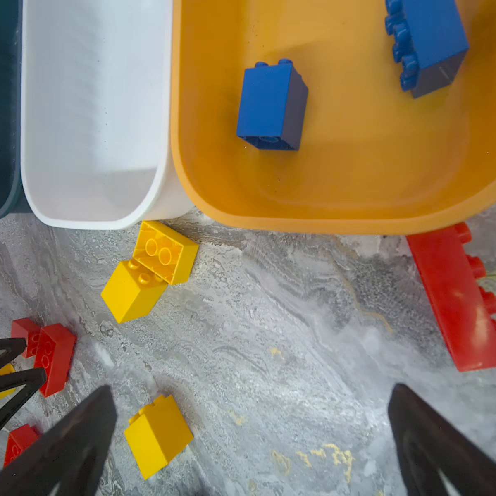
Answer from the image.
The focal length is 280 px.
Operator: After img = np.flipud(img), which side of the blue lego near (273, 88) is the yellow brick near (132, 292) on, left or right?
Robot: left
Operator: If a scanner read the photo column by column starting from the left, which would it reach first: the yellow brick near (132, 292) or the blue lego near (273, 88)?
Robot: the yellow brick
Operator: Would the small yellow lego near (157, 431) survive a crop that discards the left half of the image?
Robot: no
